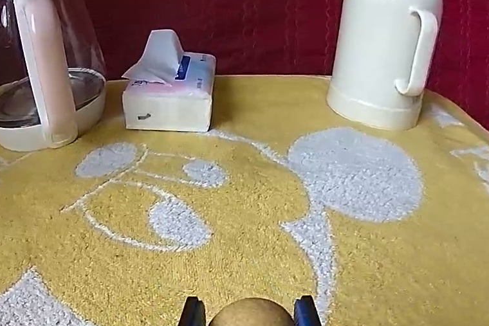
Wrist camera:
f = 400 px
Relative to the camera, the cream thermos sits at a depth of 38.9 cm.
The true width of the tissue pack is 9.2 cm.
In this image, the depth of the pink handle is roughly 28.3 cm.
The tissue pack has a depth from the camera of 38.7 cm.
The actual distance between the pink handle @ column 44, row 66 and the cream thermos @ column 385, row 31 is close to 34.7 cm.
